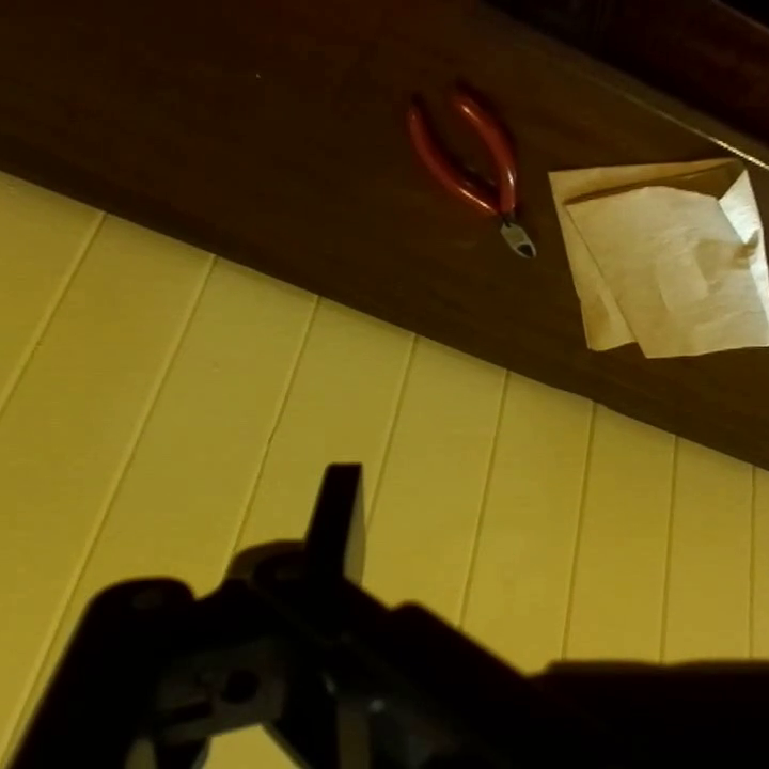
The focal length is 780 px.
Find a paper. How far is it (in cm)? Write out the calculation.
Location: (662, 233)
Edge pixels: (572, 269), (764, 246)
Apparent size = √((764 - 572)² + (269 - 246)²) = 193 px
Actual size ≈ 11.1 cm
Distance = focal length × actual size / apparent size = 780 × 11.1 / 193 = 44.9 cm
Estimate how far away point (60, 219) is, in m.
0.539
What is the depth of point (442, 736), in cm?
8.2
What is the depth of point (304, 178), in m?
0.479
